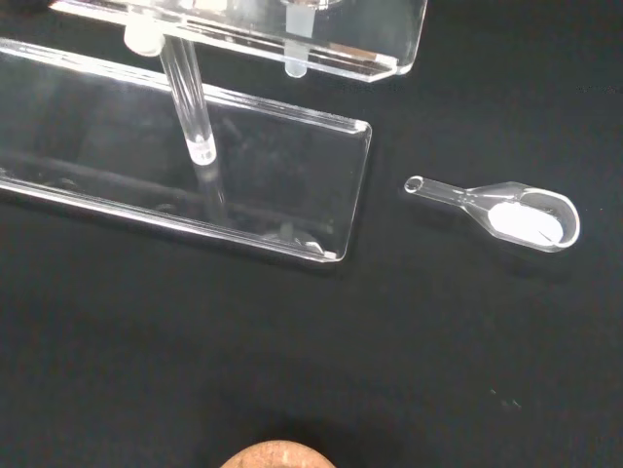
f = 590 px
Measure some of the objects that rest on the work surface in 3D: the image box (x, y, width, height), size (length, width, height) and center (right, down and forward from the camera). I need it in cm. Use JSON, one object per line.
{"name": "glass weighing funnel", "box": [404, 176, 176, 77], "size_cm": [10.4, 3.2, 2.0], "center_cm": [11.0, -1.5, 36.5]}

